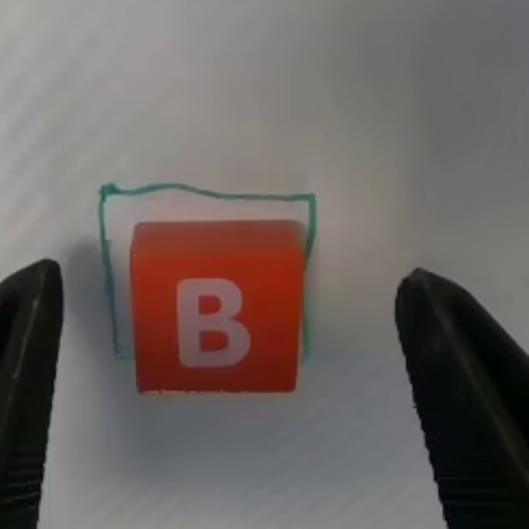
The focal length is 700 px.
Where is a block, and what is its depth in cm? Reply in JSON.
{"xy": [216, 270], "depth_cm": 12.0}
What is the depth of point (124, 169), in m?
0.13
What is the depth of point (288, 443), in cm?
15.4
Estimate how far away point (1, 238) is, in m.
0.13
